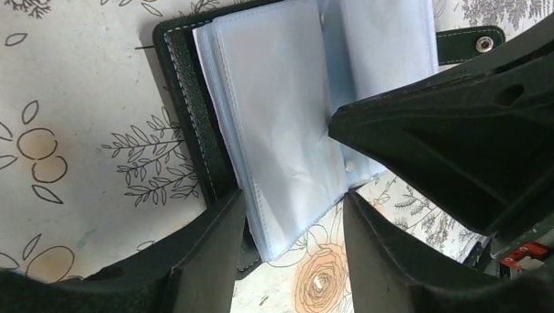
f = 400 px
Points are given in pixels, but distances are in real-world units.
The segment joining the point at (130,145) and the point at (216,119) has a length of 3.0 centimeters.
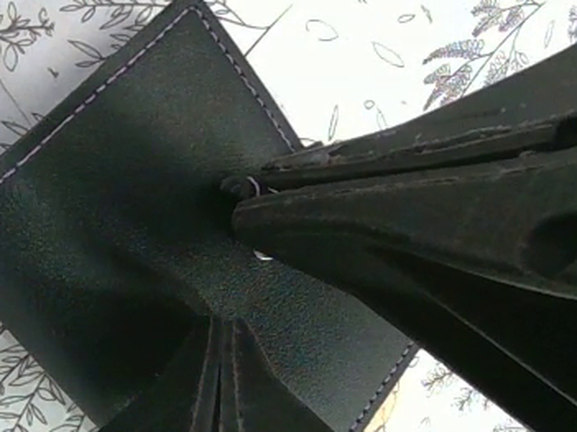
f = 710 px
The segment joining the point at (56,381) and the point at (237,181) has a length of 5.6 centimeters.
